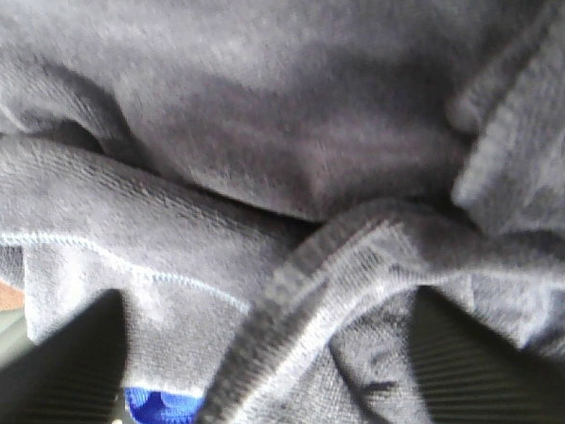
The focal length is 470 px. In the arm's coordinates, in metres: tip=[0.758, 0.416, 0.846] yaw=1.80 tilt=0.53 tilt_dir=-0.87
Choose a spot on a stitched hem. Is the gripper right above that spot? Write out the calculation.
Stitched hem: pixel (316, 286)
Where the gripper would land: (324, 234)
Error right in the image ~ 0.011 m
Error up in the image ~ 0.016 m, ignoring height (the point only appears below the landing spot because of the viewpoint)
Image right, in the arm's axes = (cos(yaw), sin(yaw)) = (cos(1.80), sin(1.80)) = (-0.227, 0.974)
Image up, in the arm's axes = (-sin(yaw), cos(yaw)) = (-0.974, -0.227)
Move = error right * image right + error up * image up = 0.011 * (-0.227, 0.974) + 0.016 * (-0.974, -0.227) = (-0.018, 0.007) m
Target = tip + move = (0.758, 0.416) + (-0.018, 0.007) = (0.740, 0.423) m
Length of the move = sqrt((-0.018)**2 + 0.007**2) = 0.019 m
Lined up (within 0.02 m)? 0.019 < 0.02, so yes
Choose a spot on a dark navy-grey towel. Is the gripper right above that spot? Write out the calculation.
Dark navy-grey towel: pixel (278, 133)
Where the gripper would land: (324, 234)
Error right in the image ~ -0.021 m
Error up in the image ~ 0.030 m
Image right, in the arm's axes = (cos(yaw), sin(yaw)) = (cos(1.80), sin(1.80)) = (-0.227, 0.974)
Image up, in the arm's axes = (-sin(yaw), cos(yaw)) = (-0.974, -0.227)
Move = error right * image right + error up * image up = -0.021 * (-0.227, 0.974) + 0.030 * (-0.974, -0.227) = (-0.024, -0.027) m
Target = tip + move = (0.758, 0.416) + (-0.024, -0.027) = (0.734, 0.389) m
Length of the move = sqrt((-0.024)**2 + (-0.027)**2) = 0.036 m
Lined up (within 0.02 m)? 0.036 >= 0.02, so no
